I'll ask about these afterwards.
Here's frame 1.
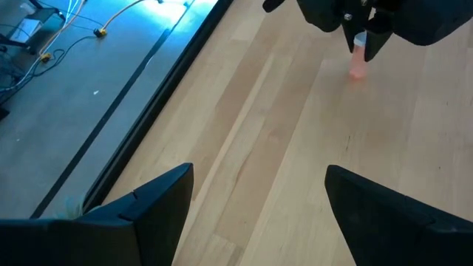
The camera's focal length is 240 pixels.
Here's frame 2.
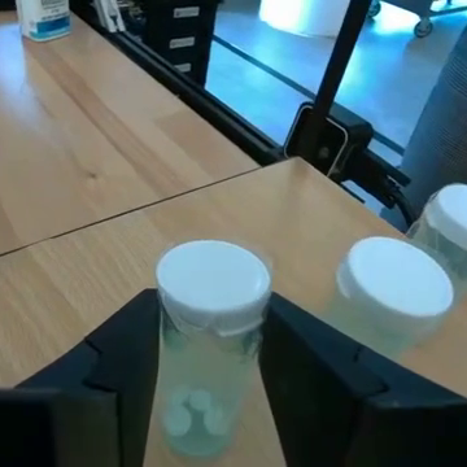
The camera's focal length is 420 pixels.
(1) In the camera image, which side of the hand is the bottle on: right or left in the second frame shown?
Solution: right
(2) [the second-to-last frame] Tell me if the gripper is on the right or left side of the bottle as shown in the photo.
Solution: left
